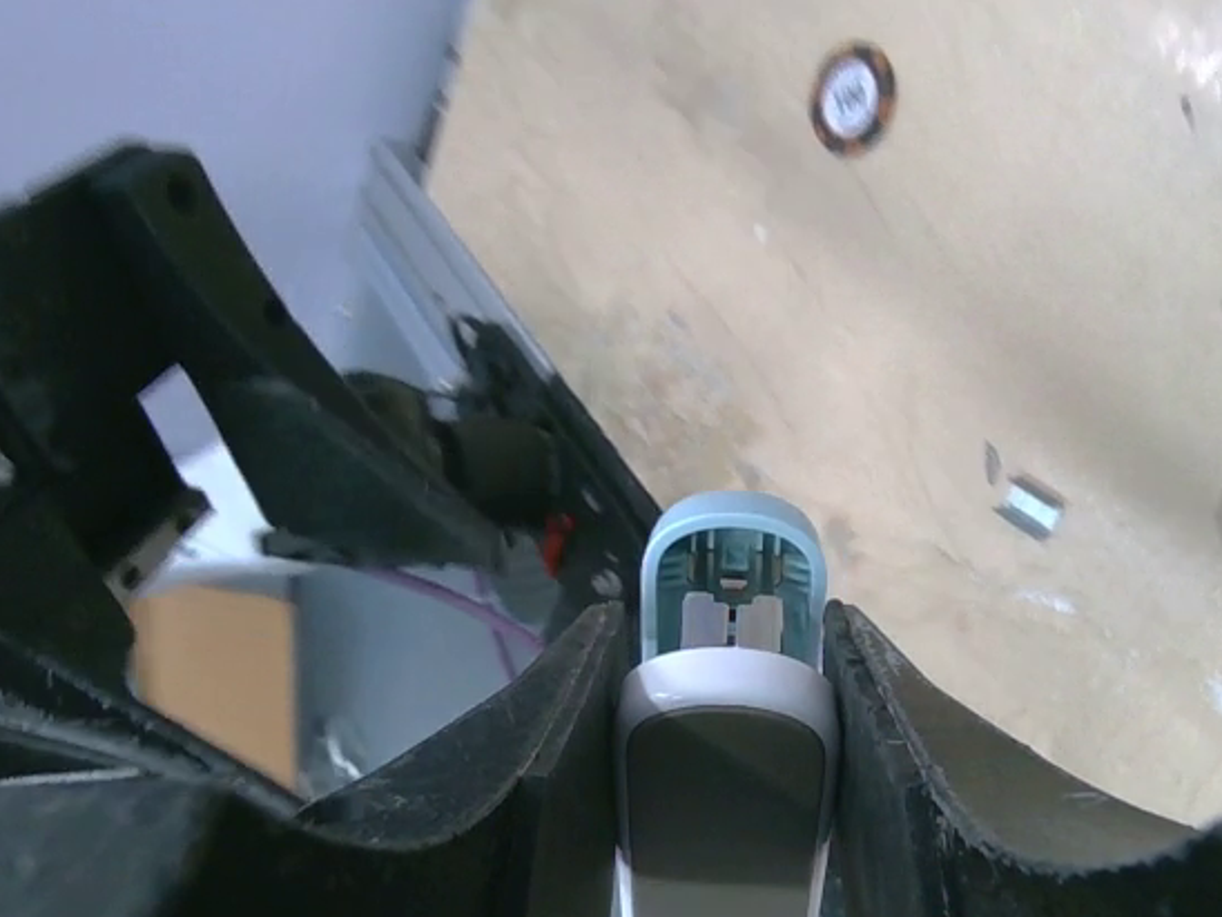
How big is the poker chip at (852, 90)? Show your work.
Physical size ≈ 4.1 cm
Edge pixels: (852, 43), (852, 155)
Size in the image = 155 - 43 = 112 px
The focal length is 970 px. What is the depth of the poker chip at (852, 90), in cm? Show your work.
Depth = focal length · physical size / size in the image = 970 · 4.1 / 112 = 35.5 cm
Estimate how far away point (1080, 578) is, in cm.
32.1
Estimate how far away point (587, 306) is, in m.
0.510
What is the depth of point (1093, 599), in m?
0.318
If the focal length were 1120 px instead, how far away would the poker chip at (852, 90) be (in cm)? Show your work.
Depth = focal length · physical size / size in the image = 1120 · 4.1 / 112 = 41.0 cm
